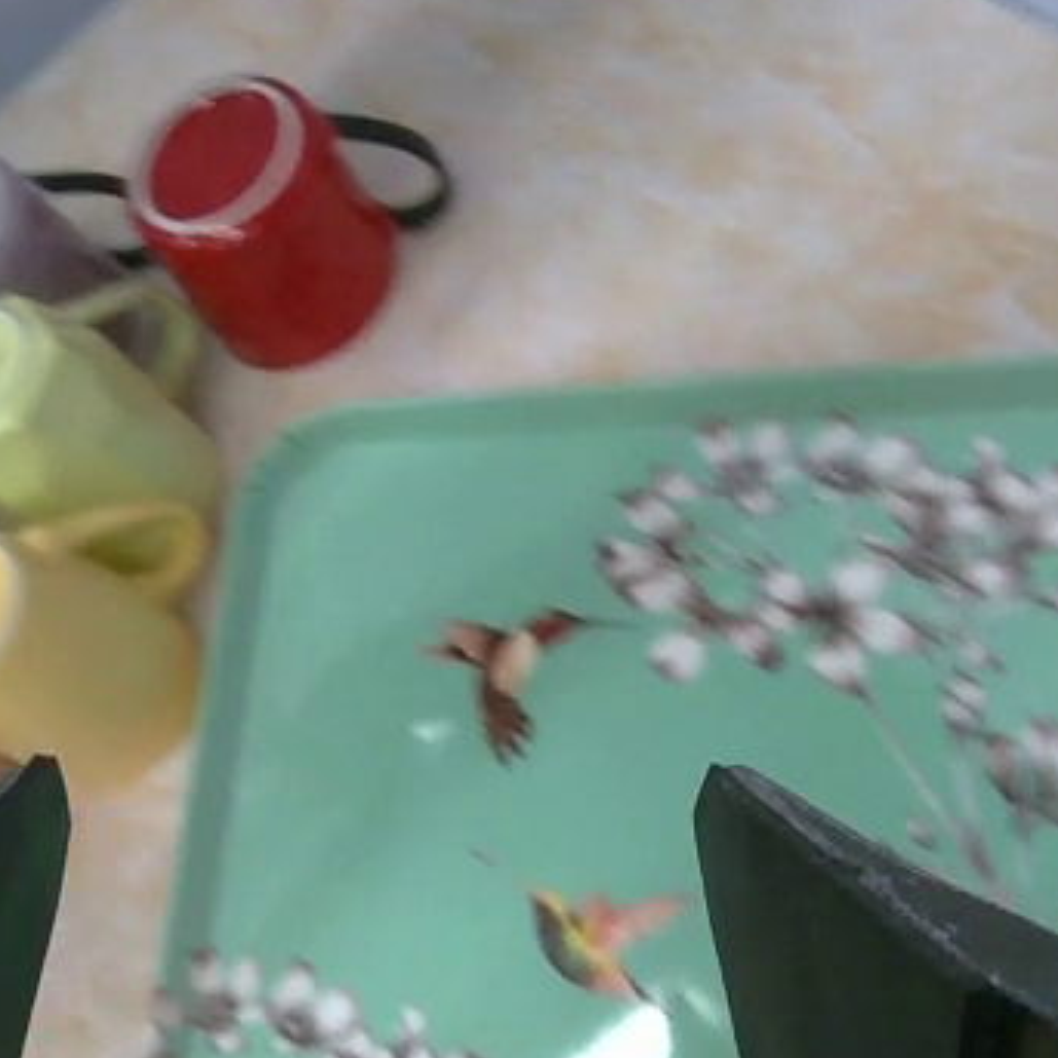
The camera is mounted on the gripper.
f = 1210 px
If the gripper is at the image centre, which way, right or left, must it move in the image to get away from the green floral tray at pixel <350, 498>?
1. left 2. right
2.
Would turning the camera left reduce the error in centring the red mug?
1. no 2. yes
2.
